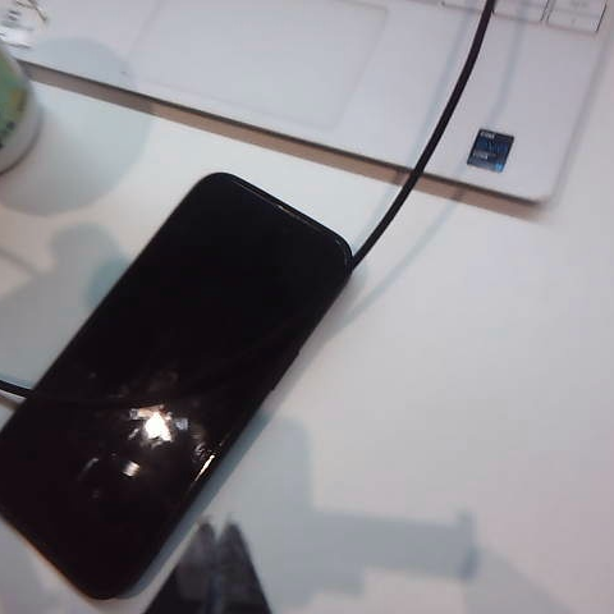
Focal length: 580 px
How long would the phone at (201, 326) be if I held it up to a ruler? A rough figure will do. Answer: Around 16 cm.
